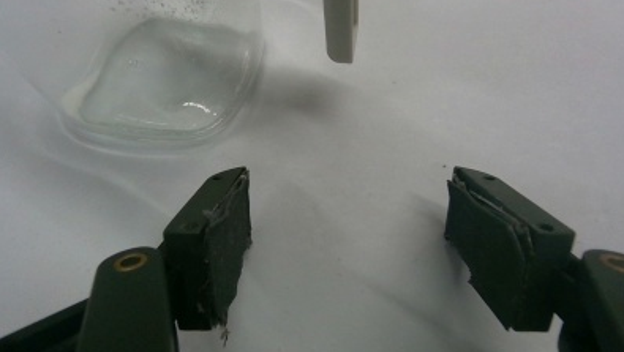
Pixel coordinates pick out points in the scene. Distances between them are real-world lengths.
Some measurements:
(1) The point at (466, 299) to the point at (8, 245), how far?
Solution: 141 millimetres.
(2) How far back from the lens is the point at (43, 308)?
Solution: 101 millimetres.
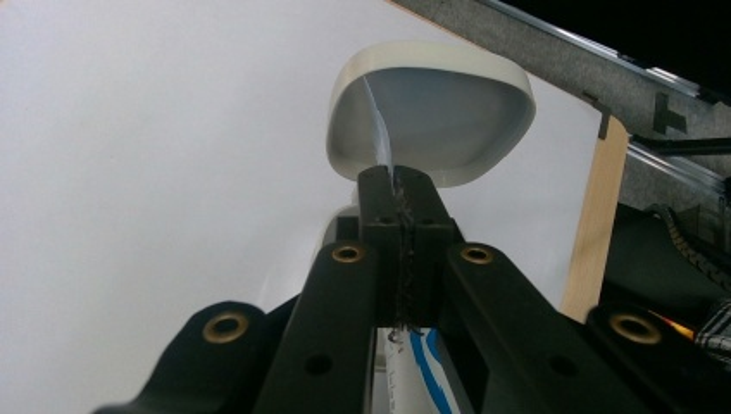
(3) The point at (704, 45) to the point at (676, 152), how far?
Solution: 345 millimetres.
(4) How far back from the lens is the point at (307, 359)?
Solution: 53 millimetres.
